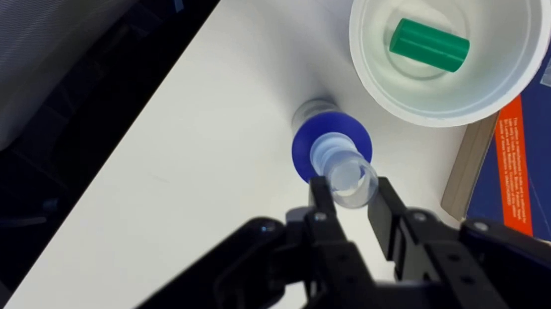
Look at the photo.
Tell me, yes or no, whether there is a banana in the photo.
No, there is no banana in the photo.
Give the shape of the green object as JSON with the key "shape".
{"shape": "cylinder"}
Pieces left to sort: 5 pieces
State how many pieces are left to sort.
5 pieces
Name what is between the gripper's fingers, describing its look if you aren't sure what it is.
A clear, round-ended plastic piece
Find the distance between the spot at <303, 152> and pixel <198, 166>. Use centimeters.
about 17.3 cm
